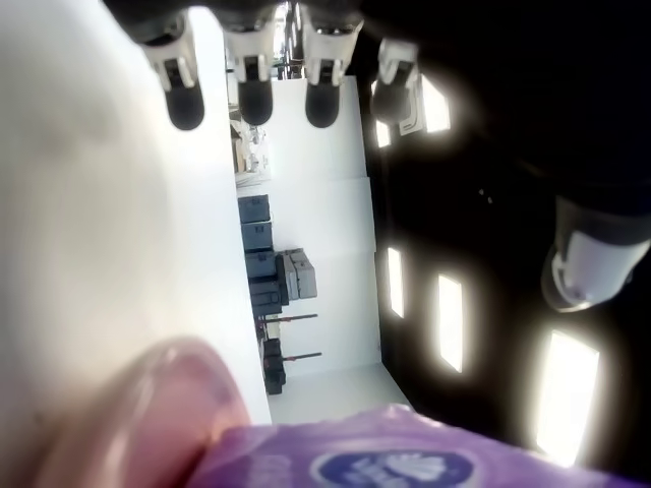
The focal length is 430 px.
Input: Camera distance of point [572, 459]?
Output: 5 feet
